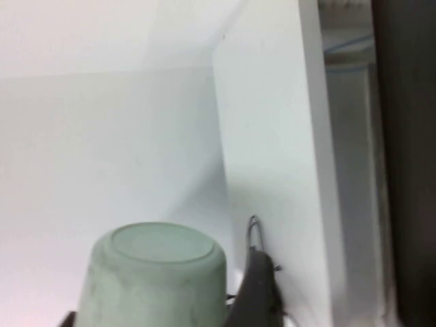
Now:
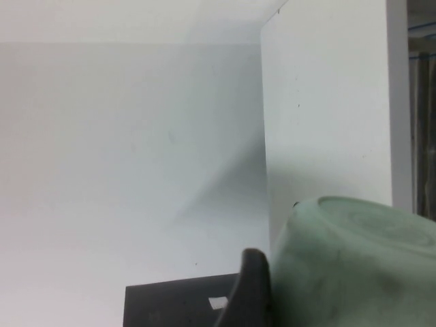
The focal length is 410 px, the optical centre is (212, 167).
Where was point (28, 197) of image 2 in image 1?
out of view
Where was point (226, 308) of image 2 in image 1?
on the gripper
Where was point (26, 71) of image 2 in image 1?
out of view
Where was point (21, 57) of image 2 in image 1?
out of view
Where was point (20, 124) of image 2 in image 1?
out of view
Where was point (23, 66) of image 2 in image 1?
out of view
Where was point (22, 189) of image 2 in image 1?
out of view
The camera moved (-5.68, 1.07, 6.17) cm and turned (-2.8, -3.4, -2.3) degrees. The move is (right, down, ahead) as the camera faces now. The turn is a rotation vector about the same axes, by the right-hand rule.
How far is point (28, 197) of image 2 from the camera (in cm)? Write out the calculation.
Same point in image 1: out of view, so can't triangulate
Depth by eye ~ 88.5 cm
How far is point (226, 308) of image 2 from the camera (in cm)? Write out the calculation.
Same point in image 1: it moves with the camera, so can't triangulate
Depth by eye ~ 8.3 cm
